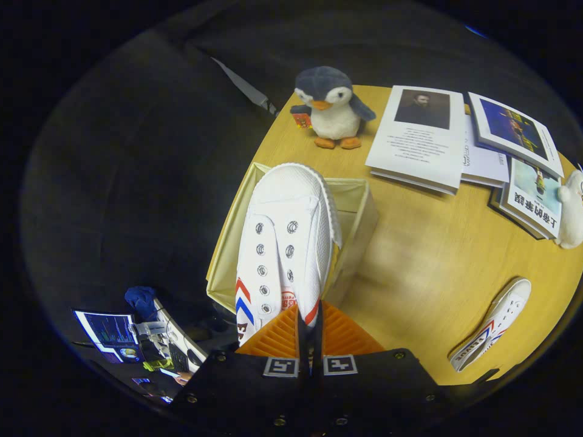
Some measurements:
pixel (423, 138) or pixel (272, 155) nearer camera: Pixel (423, 138)
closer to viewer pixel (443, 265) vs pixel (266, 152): Pixel (443, 265)
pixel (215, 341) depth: 90.0 cm
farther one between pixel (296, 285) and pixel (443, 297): Pixel (443, 297)
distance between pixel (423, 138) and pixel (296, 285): 33.7 cm
